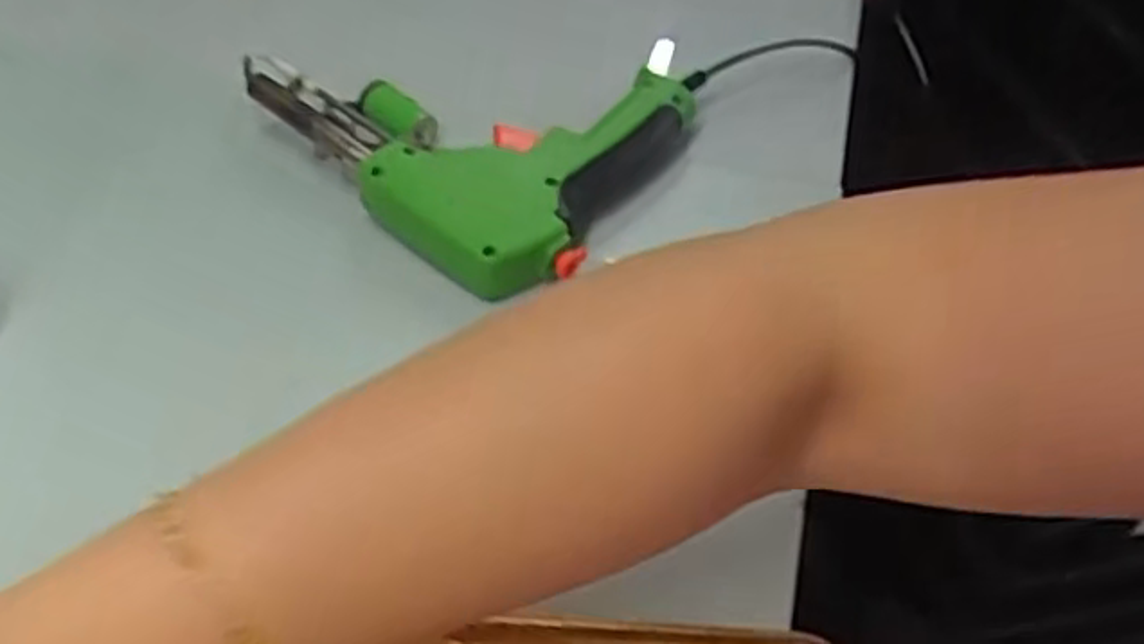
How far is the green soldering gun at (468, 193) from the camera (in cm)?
49.3
